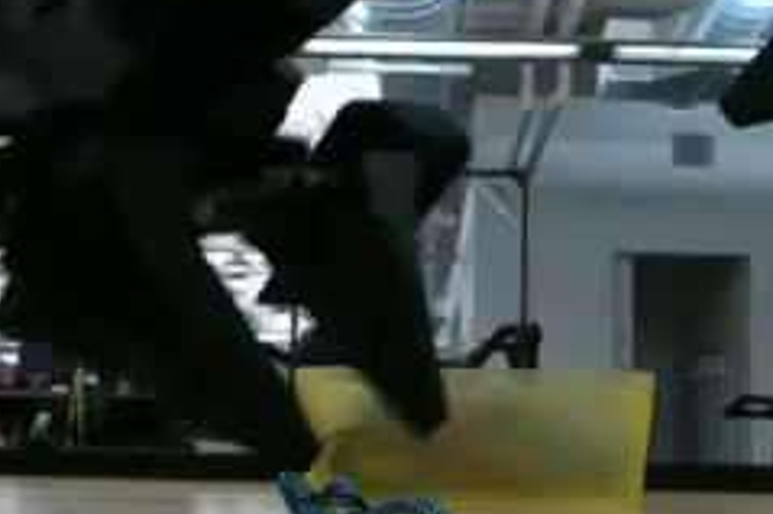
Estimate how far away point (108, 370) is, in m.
0.244
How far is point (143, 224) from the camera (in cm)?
22.4
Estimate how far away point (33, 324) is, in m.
0.241
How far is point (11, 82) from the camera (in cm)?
21.1
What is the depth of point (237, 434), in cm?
23.6
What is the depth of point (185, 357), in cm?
23.5
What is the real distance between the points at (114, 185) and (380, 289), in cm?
8.0
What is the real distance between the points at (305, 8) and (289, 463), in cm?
11.3
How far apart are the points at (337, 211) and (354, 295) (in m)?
0.024
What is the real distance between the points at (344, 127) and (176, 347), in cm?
10.7
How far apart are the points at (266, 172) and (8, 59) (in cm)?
7.2
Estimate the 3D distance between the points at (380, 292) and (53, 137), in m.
0.091
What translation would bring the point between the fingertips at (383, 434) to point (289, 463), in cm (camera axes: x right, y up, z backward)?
-2.0, -0.5, 1.7
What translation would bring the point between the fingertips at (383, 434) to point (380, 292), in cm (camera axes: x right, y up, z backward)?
-0.2, 3.5, -2.7
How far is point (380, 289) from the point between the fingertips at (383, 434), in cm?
4.5
